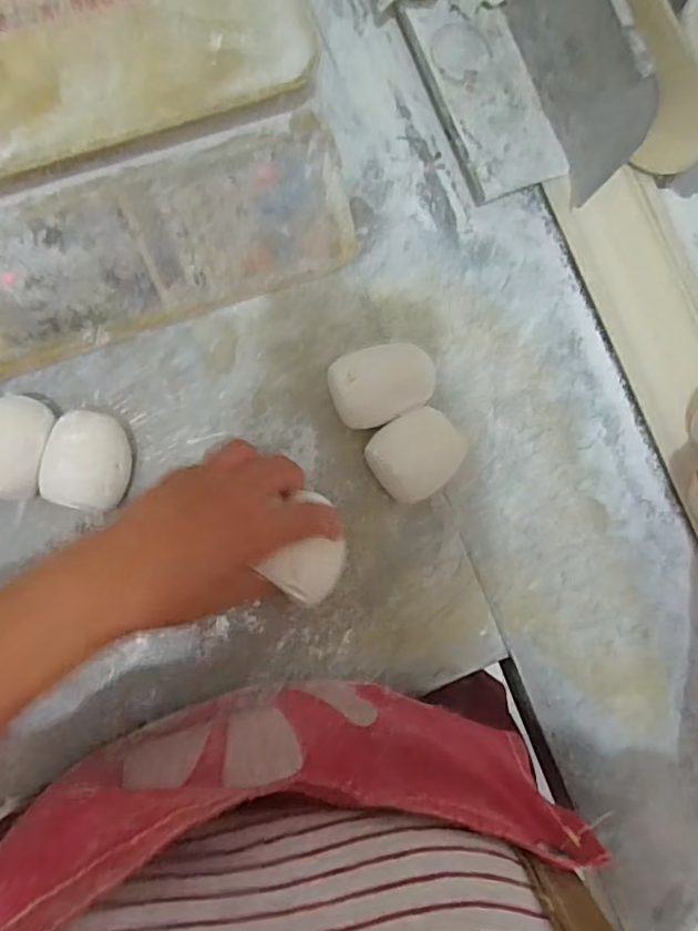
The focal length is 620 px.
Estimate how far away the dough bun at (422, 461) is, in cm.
42.3
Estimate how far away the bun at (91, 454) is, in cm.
39.5
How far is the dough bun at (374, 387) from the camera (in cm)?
42.4
